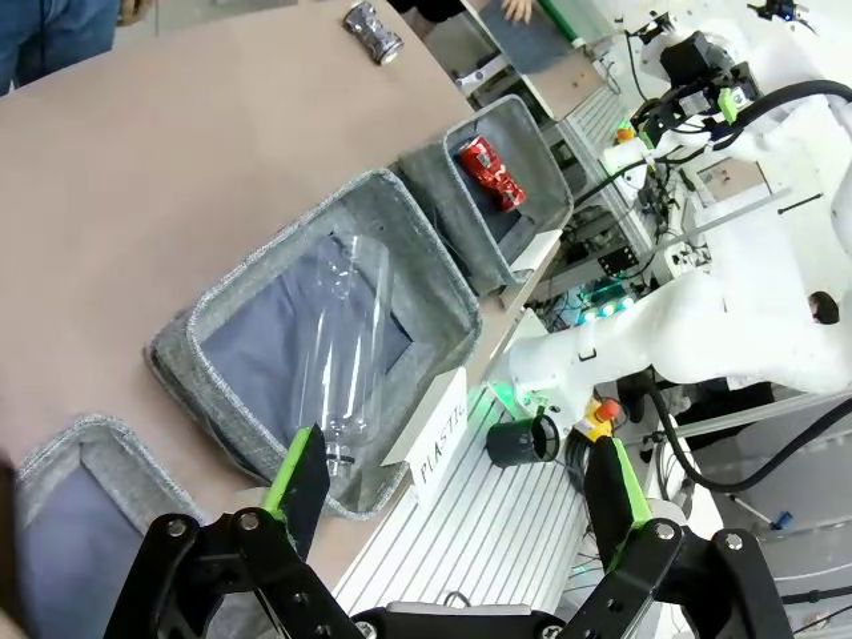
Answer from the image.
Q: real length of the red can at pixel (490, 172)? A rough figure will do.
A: 13cm
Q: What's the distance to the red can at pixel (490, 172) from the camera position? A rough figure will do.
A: 73cm
